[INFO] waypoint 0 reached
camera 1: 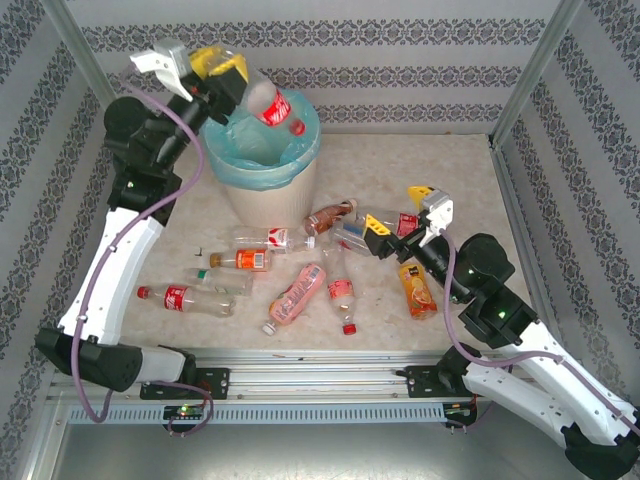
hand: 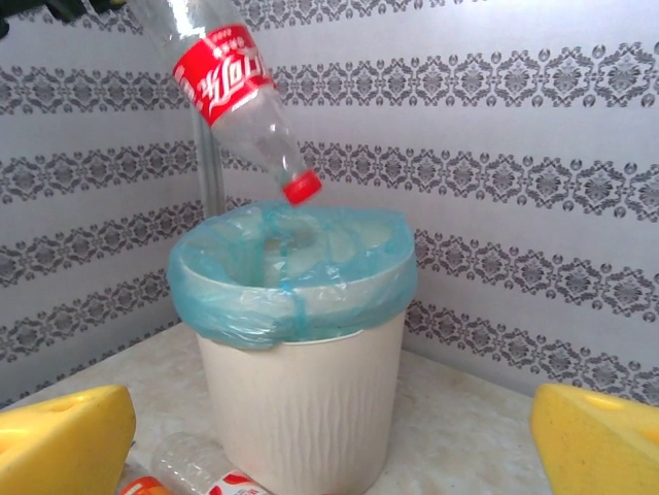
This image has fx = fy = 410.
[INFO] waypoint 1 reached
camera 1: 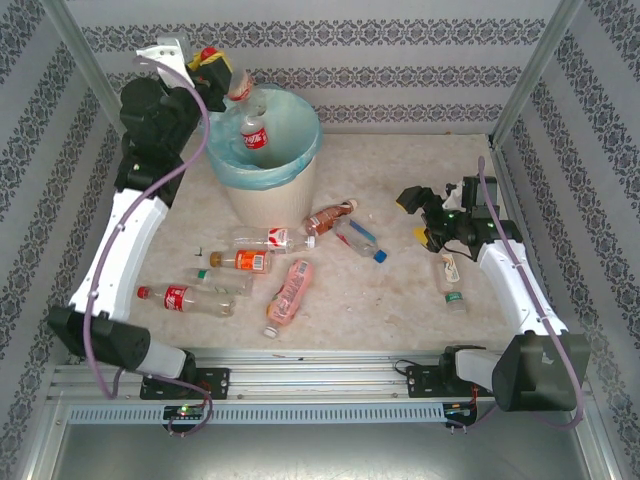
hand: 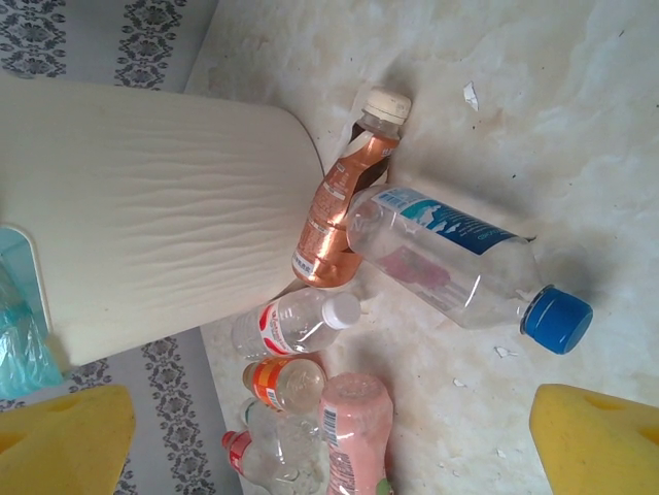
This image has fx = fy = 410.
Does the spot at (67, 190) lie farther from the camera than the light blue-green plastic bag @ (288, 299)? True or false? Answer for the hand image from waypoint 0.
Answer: True.
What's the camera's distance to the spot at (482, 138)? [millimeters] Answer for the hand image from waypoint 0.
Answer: 591 millimeters.
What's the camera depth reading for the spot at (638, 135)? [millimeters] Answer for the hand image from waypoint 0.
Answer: 485 millimeters.
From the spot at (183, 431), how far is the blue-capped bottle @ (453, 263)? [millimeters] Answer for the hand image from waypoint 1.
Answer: 768 millimeters.
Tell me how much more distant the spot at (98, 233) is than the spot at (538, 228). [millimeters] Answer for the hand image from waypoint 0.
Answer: 187 millimeters.
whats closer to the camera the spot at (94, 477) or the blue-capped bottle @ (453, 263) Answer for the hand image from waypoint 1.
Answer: The spot at (94, 477).
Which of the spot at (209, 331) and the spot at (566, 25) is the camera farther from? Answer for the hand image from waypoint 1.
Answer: The spot at (209, 331).
